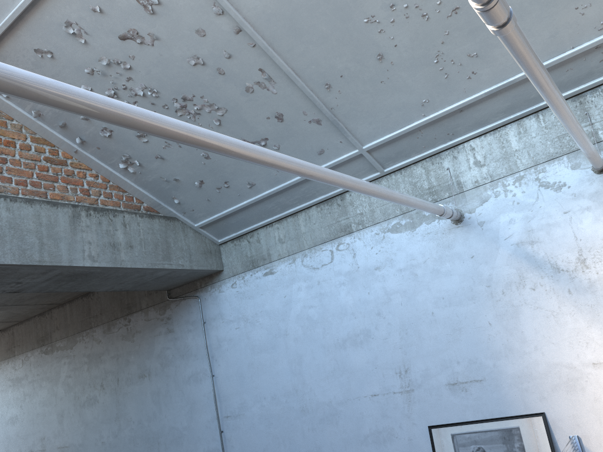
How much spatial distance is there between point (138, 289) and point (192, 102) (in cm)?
300

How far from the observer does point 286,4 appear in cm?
408

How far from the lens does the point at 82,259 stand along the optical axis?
5269mm

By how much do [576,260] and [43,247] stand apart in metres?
4.84

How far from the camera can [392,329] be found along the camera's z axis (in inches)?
213

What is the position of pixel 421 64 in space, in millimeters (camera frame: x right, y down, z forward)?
(1021, -1377, 4447)

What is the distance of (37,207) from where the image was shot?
5.06 m

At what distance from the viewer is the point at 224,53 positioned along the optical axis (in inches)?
177

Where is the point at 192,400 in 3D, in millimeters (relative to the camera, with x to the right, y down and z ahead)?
(-1456, 2339, 6997)

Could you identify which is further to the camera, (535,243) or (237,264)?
(237,264)

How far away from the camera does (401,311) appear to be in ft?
17.6

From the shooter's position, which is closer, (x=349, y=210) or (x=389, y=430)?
(x=389, y=430)

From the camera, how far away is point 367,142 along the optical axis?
525 cm

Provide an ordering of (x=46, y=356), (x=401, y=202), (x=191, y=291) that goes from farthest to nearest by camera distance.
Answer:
(x=46, y=356) > (x=191, y=291) > (x=401, y=202)

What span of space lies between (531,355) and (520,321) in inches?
12.0

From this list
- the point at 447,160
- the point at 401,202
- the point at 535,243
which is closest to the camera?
the point at 401,202

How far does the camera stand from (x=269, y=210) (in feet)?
20.6

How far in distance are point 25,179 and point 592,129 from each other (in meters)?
5.27

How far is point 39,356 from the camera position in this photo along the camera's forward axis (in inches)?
367

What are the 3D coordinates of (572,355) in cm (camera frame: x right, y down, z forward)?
(230, 110, 442)

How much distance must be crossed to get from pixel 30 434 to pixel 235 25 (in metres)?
8.48

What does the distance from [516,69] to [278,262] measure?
11.0ft

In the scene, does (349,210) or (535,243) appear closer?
(535,243)
